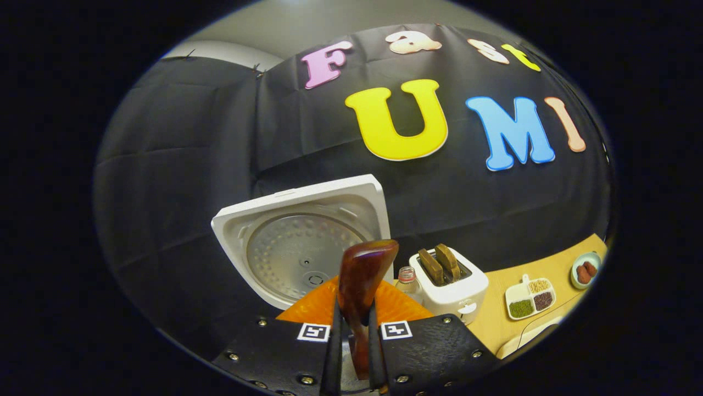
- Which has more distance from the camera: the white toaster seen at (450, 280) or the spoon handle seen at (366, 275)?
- the white toaster
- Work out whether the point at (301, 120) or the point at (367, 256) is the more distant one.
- the point at (301, 120)
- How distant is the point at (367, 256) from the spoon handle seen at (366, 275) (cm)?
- 1.2 centimetres
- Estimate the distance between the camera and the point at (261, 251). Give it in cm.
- 19.0 centimetres
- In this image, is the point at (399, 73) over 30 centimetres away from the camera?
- yes
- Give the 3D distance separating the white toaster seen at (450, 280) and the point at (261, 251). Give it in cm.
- 30.3 centimetres
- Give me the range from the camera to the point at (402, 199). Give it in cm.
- 53.7 centimetres
